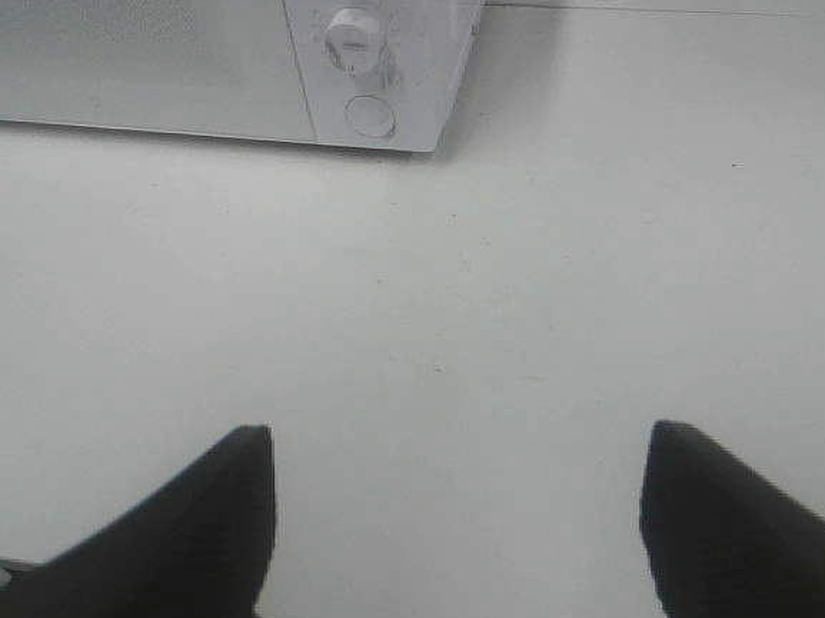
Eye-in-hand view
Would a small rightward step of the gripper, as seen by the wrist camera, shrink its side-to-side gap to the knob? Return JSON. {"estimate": "no"}
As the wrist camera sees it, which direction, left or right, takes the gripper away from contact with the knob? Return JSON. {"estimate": "right"}
